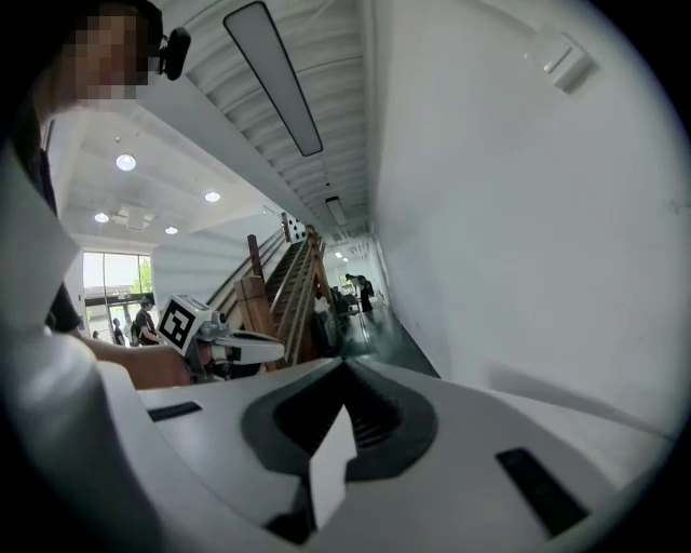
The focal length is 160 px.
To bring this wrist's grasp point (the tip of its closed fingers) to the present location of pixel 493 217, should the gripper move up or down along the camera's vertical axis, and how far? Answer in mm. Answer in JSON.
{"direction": "up", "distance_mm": 237}

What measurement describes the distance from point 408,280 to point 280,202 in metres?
2.055

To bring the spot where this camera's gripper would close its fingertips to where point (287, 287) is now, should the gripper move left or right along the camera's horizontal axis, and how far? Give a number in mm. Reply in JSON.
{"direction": "left", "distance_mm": 698}

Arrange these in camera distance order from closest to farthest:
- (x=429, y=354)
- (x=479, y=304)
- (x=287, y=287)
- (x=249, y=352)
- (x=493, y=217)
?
(x=249, y=352), (x=493, y=217), (x=479, y=304), (x=429, y=354), (x=287, y=287)

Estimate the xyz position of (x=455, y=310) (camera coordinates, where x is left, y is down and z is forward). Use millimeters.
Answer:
(-603, 187, 806)

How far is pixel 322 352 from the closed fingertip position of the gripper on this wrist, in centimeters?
273.2

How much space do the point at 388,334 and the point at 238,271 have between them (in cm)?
315.8

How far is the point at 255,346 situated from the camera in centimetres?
20.9

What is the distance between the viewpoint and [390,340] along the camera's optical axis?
253.6 centimetres

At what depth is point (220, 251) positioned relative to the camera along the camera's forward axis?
265.7 cm

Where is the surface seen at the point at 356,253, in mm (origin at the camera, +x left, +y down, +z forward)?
(-282, -713, 4798)

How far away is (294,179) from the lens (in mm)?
2110

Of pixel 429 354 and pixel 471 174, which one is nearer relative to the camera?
pixel 471 174

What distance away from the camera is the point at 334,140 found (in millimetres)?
1572

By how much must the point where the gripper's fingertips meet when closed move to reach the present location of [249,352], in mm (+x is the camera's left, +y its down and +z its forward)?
(135, 57, 97)

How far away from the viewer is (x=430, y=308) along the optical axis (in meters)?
1.237

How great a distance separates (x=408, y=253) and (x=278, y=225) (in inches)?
208.07

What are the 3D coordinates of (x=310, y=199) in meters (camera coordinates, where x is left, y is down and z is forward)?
(0.684, -1.444, 2.804)

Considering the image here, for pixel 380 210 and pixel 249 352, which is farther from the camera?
pixel 380 210

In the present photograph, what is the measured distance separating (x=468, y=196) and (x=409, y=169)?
569mm

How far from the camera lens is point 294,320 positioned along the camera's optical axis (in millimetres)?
1784

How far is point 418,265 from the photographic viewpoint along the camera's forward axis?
4.274ft

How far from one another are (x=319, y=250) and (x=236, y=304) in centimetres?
196.7

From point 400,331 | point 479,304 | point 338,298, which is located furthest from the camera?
point 338,298

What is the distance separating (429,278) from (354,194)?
102.35 inches

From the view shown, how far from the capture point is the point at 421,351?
1781 mm
